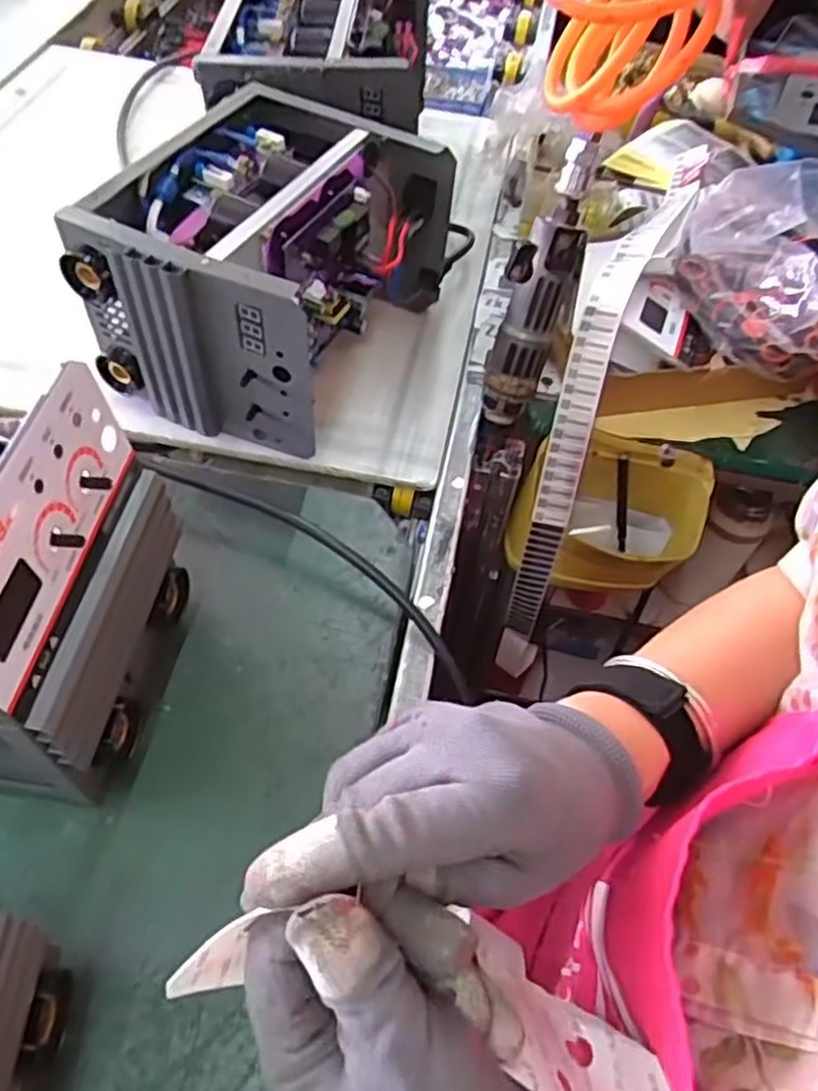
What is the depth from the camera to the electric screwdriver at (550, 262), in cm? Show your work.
Edges: (598, 136), (490, 423)
True size across the line of sight ≈ 22.3 cm
Apparent size = sqrt((598 - 490)^2 + (423 - 136)^2) = 307 px
Focal length ≈ 740 px
Distance = focal length * true size / apparent size = 740 * 22.3 / 307 = 53.8 cm
